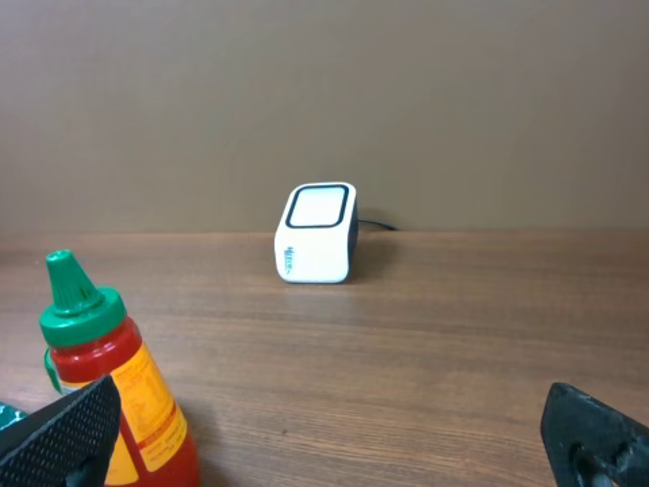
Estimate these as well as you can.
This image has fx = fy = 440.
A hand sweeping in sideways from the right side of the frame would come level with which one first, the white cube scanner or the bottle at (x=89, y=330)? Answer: the white cube scanner
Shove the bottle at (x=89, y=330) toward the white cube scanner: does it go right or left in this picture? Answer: right
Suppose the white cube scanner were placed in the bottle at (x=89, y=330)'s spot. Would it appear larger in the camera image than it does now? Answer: yes
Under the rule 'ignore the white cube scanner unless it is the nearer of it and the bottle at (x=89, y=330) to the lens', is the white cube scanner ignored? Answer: yes
